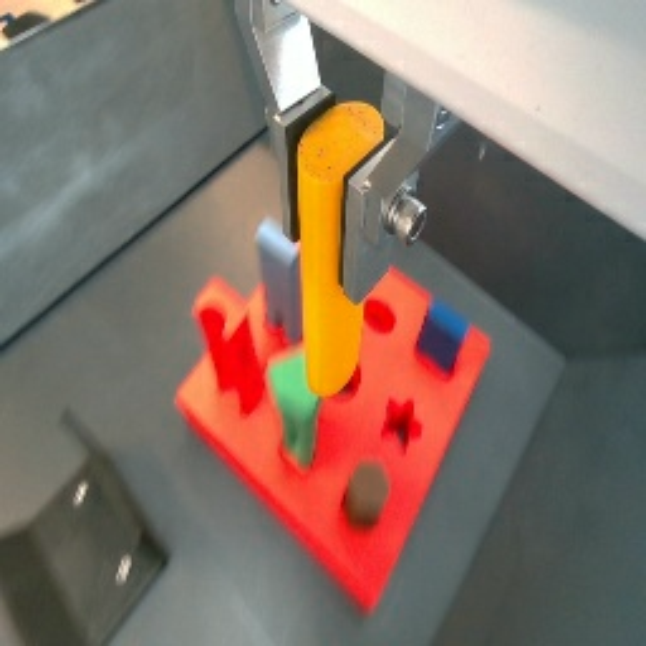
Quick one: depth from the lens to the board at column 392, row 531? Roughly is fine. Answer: Depth: 33 cm.
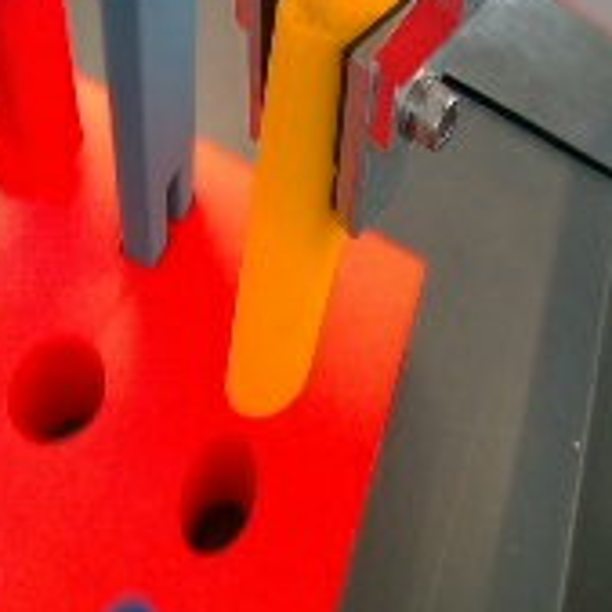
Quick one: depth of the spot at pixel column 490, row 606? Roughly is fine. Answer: Depth: 25 cm.
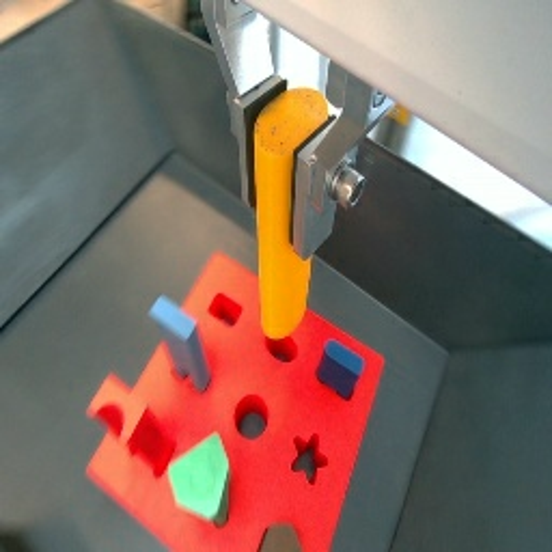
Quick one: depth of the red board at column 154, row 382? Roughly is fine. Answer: Depth: 36 cm.
